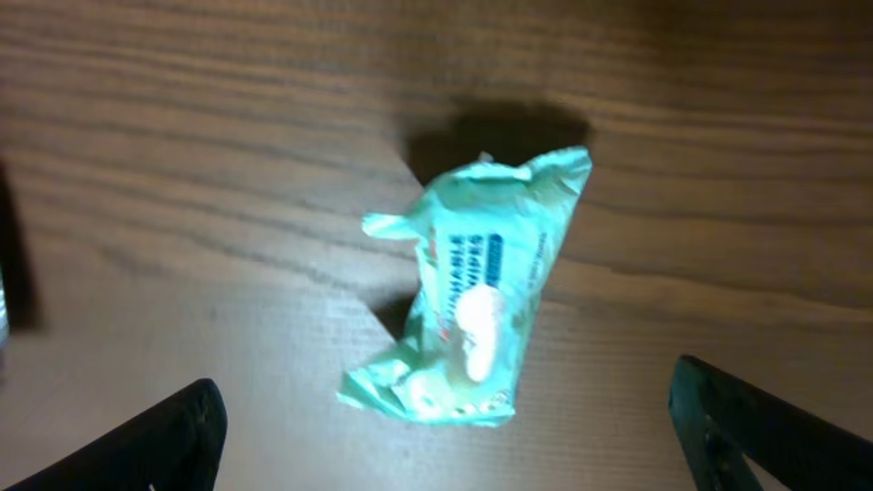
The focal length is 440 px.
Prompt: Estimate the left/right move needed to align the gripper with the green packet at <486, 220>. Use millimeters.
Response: 16 mm to the right.

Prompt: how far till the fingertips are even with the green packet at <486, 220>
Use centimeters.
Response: ~5.6 cm.

